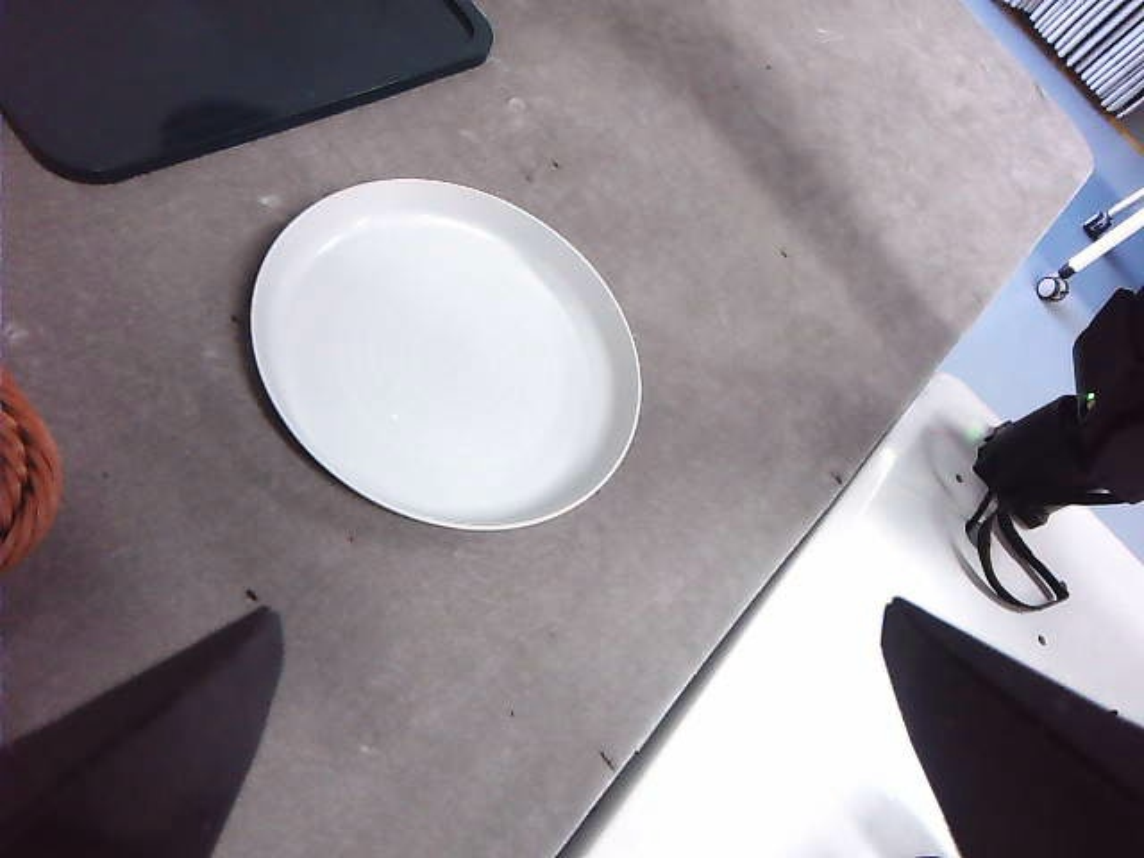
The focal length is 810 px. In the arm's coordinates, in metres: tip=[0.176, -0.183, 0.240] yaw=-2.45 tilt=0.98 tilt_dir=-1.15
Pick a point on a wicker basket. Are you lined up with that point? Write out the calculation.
Wicker basket: pixel (29, 454)
Spot straight below the gripper: (362, 817)
Error right in the picture ~ -0.122 m
Error up in the picture ~ 0.084 m
Picture right, in the arm's axes = (cos(yaw), sin(yaw)) = (cos(-2.45), sin(-2.45)) = (-0.770, -0.638)
Picture up, in the arm's axes = (-sin(yaw), cos(yaw)) = (0.638, -0.770)
Move = error right * picture right + error up * picture up = -0.122 * (-0.770, -0.638) + 0.084 * (0.638, -0.770) = (0.148, 0.013) m
Goal = tip + move = (0.176, -0.183) + (0.148, 0.013) = (0.324, -0.170) m
Distance to move = sqrt(0.148**2 + 0.013**2) = 0.149 m
Lined up (within 0.02 m)? 0.149 >= 0.02, so no
